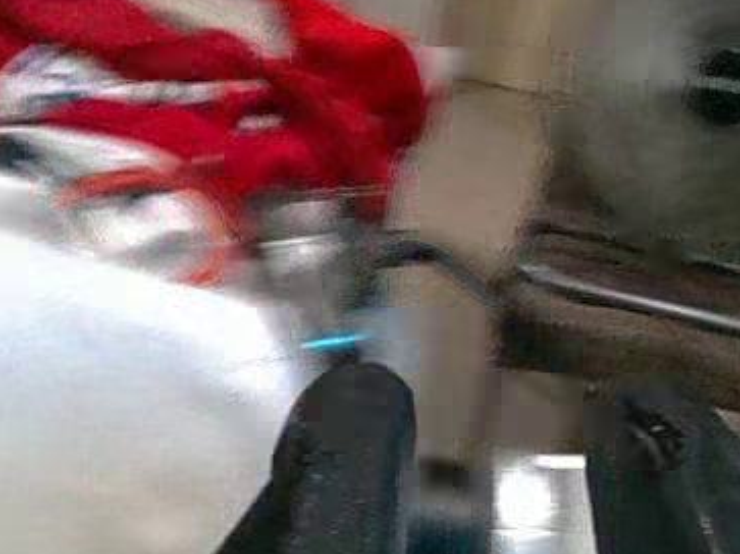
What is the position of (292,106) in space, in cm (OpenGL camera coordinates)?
(-5.4, 11.8, -59.4)

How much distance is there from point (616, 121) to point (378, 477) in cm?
98.1

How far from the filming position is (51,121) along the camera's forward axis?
1.853 ft

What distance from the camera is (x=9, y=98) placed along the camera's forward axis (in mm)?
591

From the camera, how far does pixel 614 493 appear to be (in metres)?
0.081

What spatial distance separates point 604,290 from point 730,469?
905 millimetres

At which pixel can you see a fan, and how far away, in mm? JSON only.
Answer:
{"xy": [726, 78], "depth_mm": 914}

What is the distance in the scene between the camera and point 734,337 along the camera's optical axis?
3.011 feet

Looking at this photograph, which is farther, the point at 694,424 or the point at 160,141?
the point at 160,141

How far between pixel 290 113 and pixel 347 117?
1.58 inches

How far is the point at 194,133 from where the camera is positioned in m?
0.549

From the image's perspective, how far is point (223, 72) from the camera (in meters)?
0.612

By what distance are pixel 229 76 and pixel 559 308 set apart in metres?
0.498

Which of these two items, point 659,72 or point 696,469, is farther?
point 659,72

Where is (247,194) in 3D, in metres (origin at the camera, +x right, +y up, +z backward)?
(-0.078, 0.052, -0.544)

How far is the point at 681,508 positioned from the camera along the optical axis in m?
0.066

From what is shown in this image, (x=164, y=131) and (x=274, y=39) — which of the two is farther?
(x=274, y=39)

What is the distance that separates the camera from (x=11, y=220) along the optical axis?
0.444 m
